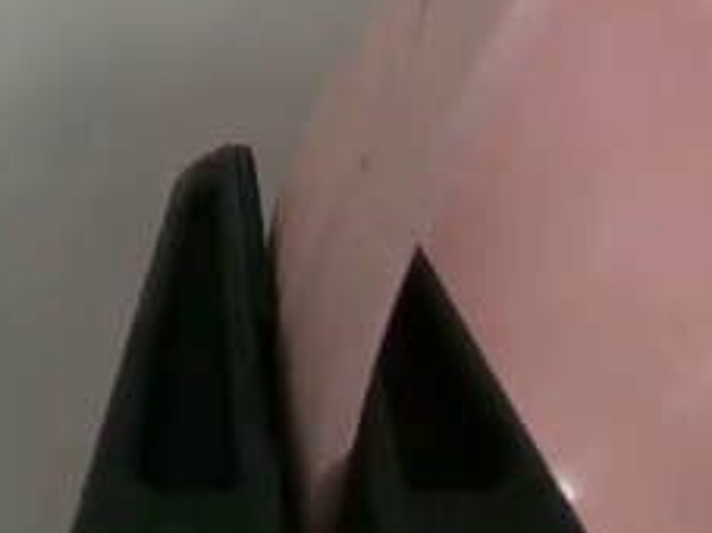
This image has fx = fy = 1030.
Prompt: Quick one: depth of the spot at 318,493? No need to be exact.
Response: 8 cm

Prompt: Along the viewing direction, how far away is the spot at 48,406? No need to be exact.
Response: 16 cm

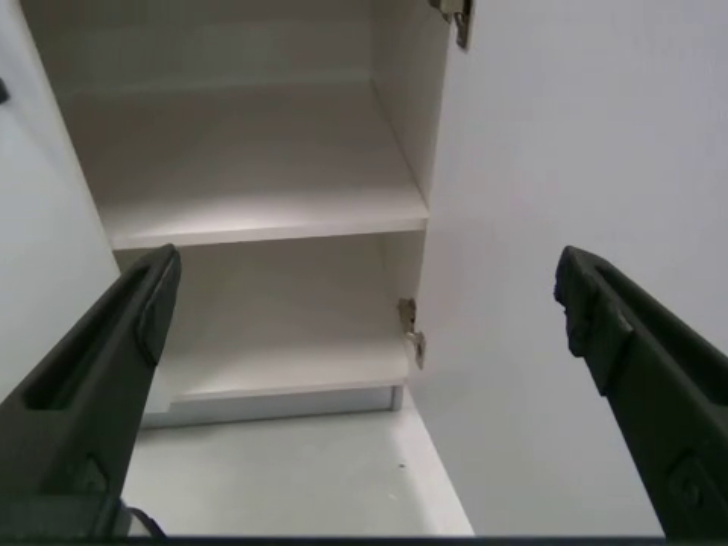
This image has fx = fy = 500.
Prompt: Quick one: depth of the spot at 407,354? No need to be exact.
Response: 74 cm

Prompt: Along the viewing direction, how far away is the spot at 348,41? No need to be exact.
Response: 85 cm

